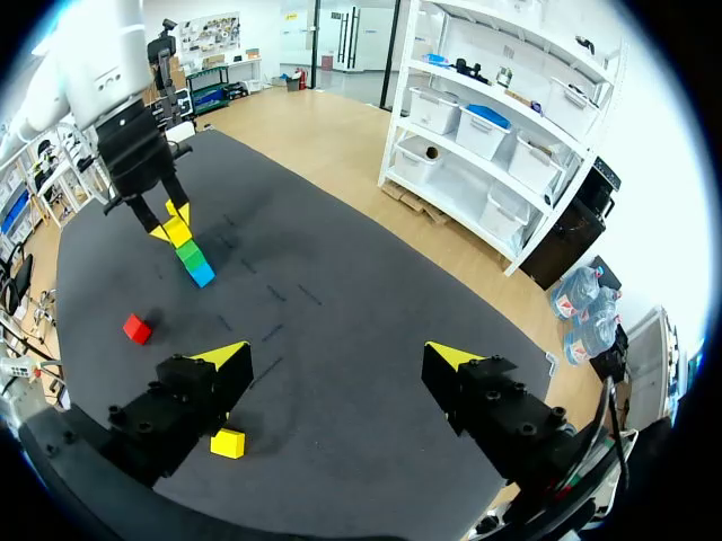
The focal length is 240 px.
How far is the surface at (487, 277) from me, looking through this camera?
It's roughly 126.6 centimetres from the lens.

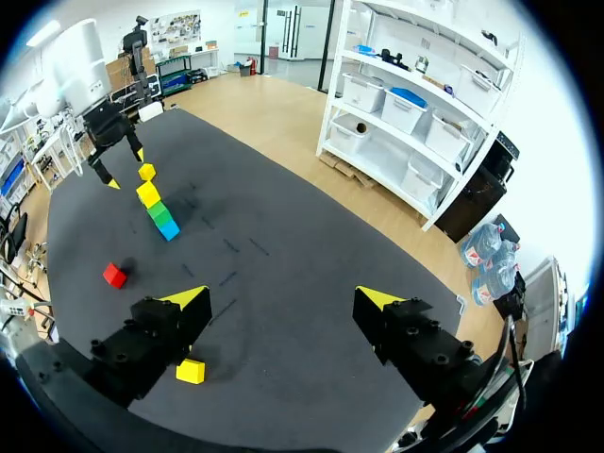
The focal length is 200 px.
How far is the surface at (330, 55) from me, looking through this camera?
It's roughly 234.5 centimetres from the lens.

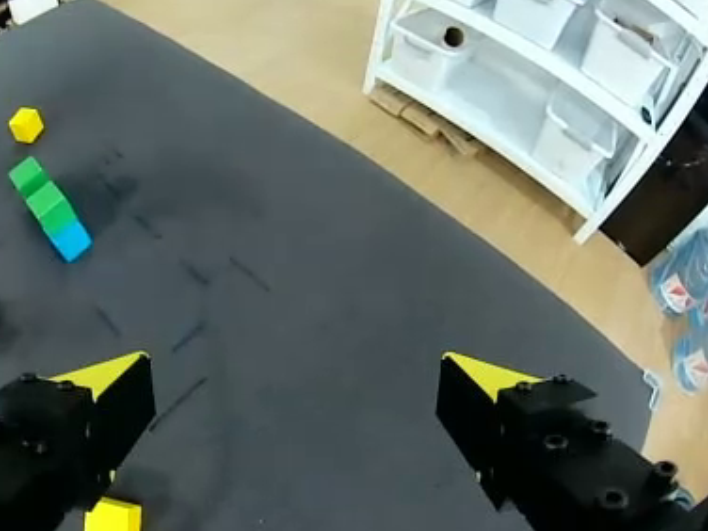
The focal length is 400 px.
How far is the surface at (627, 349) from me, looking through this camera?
It's roughly 117.9 centimetres from the lens.

